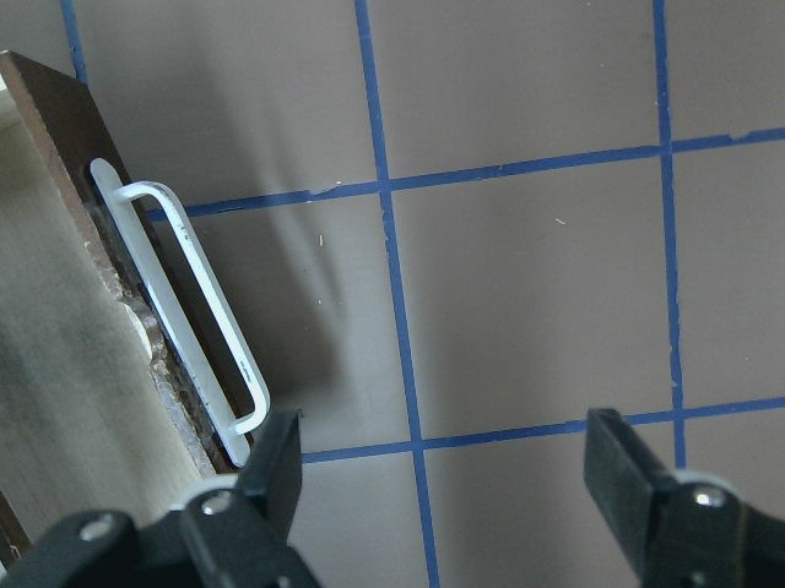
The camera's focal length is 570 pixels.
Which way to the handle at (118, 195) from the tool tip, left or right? left
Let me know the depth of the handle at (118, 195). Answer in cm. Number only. 33.1
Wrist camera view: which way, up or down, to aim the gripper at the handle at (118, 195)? up
